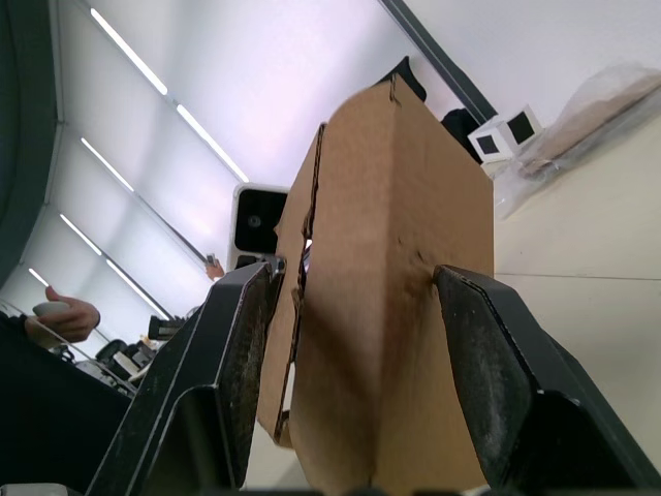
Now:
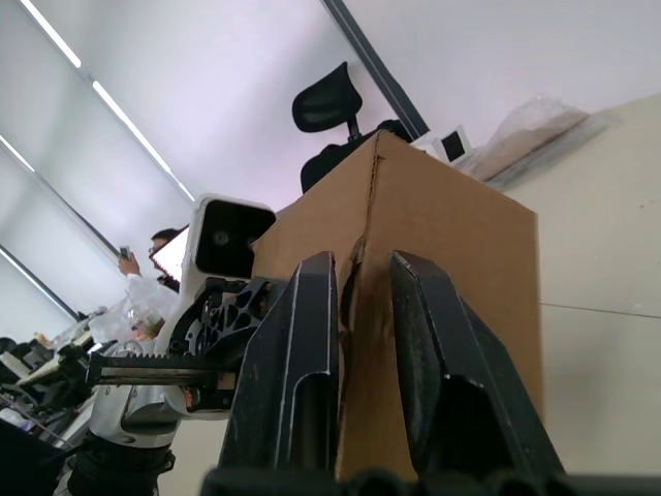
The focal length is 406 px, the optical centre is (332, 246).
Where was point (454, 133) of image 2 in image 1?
[522, 114]
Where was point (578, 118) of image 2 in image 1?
[659, 80]
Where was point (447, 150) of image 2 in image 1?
[514, 132]
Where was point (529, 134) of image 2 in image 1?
[602, 105]
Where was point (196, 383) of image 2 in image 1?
moved
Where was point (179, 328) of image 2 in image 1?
moved
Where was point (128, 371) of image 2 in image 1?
moved
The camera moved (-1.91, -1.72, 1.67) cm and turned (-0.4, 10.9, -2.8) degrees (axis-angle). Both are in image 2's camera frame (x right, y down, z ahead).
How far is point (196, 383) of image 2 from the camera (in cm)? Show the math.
In image 1: it moved, so can't triangulate
Depth by eye: about 14.7 cm
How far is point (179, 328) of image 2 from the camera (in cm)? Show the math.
In image 1: it moved, so can't triangulate
Depth by eye: about 19.7 cm
